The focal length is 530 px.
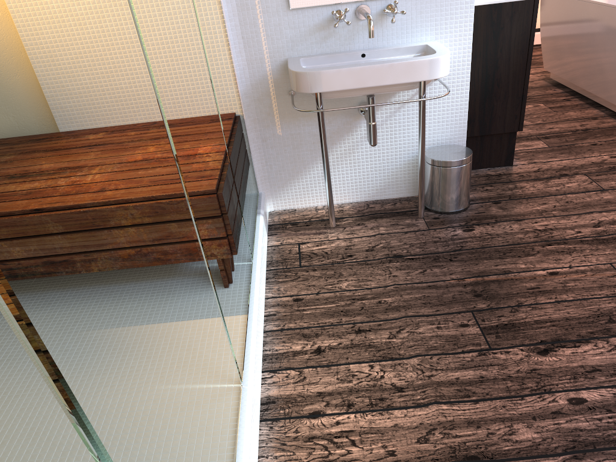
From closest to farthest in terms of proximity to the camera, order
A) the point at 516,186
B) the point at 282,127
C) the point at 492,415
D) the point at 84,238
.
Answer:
the point at 84,238 → the point at 492,415 → the point at 282,127 → the point at 516,186

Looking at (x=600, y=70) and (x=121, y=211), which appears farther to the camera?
(x=600, y=70)

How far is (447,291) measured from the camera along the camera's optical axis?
2.03 meters

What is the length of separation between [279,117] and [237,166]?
1.93 feet

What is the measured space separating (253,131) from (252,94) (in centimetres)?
17

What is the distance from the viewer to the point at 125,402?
687 mm

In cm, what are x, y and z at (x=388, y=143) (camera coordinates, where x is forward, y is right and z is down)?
(260, 39, -53)

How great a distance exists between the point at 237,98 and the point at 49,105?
1.79 meters

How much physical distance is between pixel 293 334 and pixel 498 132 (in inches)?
66.9

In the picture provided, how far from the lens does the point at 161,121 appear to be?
3.39 ft

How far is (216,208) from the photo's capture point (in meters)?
1.48

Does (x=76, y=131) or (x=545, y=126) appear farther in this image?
(x=545, y=126)

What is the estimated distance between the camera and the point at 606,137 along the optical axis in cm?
319

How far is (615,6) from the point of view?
323 centimetres

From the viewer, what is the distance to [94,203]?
664 millimetres

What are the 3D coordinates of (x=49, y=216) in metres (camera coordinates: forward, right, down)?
(0.55, -0.27, -0.04)

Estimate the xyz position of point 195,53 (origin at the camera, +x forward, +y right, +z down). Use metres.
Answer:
(1.48, -0.31, -0.55)

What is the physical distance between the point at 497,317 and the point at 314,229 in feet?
3.27

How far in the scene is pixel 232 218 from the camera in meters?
1.74

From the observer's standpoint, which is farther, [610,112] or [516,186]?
[610,112]

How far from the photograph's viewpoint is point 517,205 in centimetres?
256

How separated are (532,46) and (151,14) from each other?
7.06 feet

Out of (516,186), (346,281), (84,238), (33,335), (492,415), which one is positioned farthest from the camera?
(516,186)
